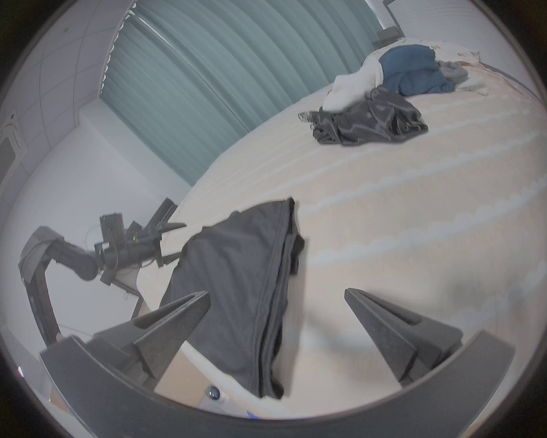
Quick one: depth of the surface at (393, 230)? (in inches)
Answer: Roughly 4.5 in.
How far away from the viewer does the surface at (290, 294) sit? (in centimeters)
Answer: Estimated at 14.2 cm.
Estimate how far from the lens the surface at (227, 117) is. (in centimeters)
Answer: Its depth is about 145.3 cm.
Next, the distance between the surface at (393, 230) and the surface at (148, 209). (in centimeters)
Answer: I get 306.7 cm.
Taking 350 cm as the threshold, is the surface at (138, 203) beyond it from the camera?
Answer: no
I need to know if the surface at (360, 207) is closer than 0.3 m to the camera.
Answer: yes
